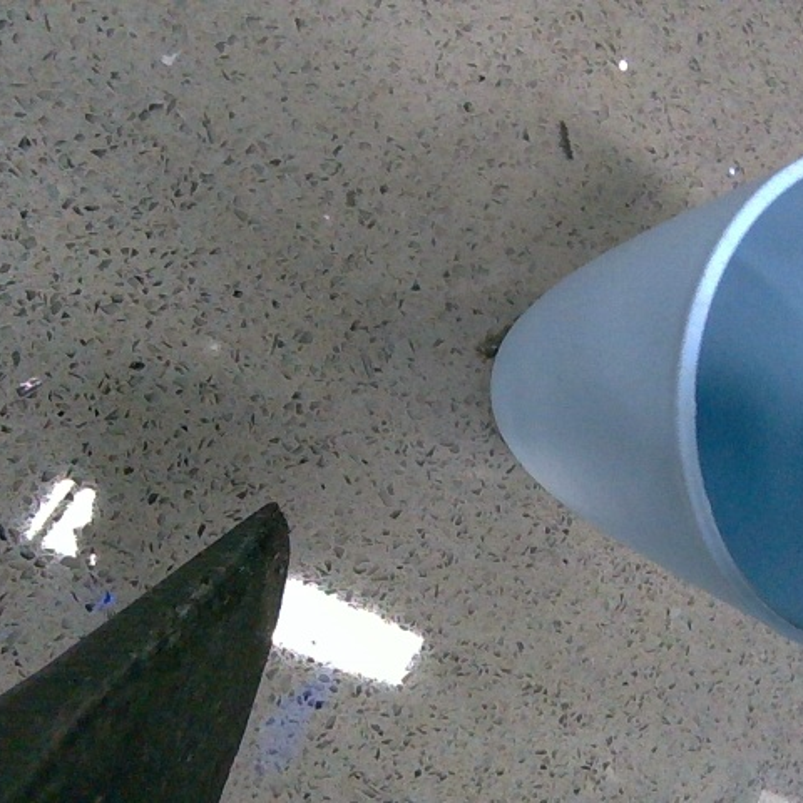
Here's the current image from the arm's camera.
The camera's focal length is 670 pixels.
Give the distance from the end effector fingertips to the cup near (636, 420). Give it in centimetres. Just the number.
2.0
